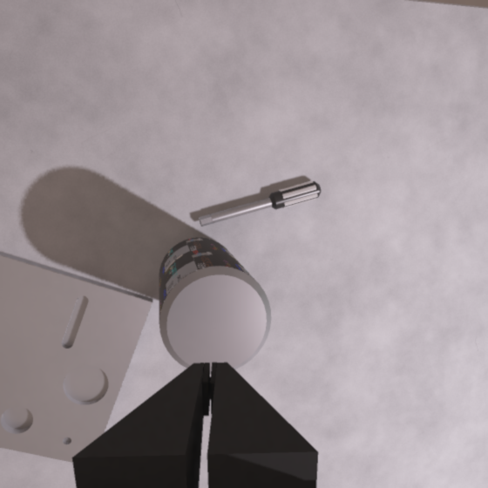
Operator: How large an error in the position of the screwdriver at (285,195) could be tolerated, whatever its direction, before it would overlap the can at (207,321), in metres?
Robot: 0.01 m
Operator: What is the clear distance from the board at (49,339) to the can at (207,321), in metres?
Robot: 0.01 m
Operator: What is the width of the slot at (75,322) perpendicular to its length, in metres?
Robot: 0.01 m
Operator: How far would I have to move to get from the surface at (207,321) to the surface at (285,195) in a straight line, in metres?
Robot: 0.15 m
